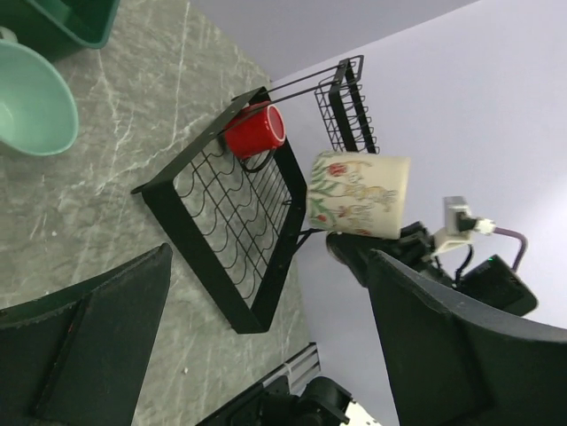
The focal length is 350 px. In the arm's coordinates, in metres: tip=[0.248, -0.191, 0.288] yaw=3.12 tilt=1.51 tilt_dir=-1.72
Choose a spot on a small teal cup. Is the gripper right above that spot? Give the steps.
Small teal cup: at (38, 106)
Going straight down, the gripper lands: left of the picture
Gap right in the picture ~ -0.024 m (measured parallel to the ground, though from here the point appears right of the landing spot)
Gap up in the picture ~ 0.188 m
Picture right, in the arm's axes = (cos(yaw), sin(yaw)) = (cos(3.12), sin(3.12)) = (-1.000, 0.022)
Picture up, in the arm's axes = (-sin(yaw), cos(yaw)) = (-0.022, -1.000)
Move = gap right * picture right + gap up * picture up = -0.024 * (-1.000, 0.022) + 0.188 * (-0.022, -1.000) = (0.020, -0.189) m
Target = tip + move = (0.248, -0.191) + (0.020, -0.189) = (0.268, -0.380) m
Distance to move = sqrt(0.020**2 + (-0.189)**2) = 0.190 m
Lined up (within 0.02 m)? 0.190 >= 0.02, so no
